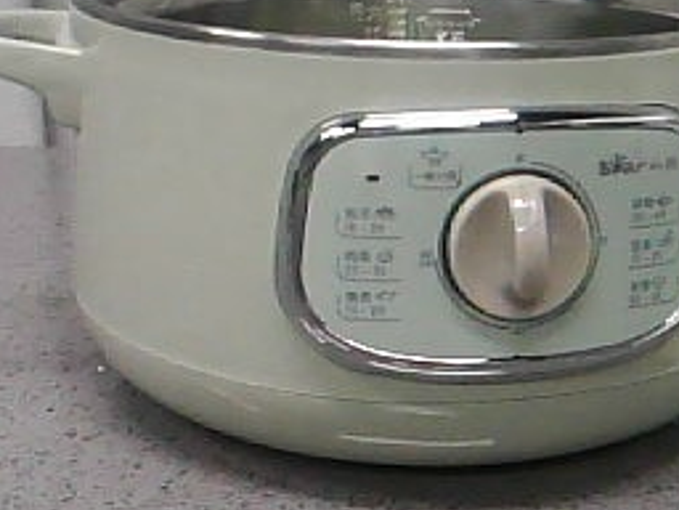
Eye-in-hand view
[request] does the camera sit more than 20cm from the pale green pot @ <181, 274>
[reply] Yes
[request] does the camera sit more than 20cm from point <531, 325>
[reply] Yes
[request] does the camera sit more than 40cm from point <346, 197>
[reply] No
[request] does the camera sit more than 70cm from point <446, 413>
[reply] No
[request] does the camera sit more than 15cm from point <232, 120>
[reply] Yes
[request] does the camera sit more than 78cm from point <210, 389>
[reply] No
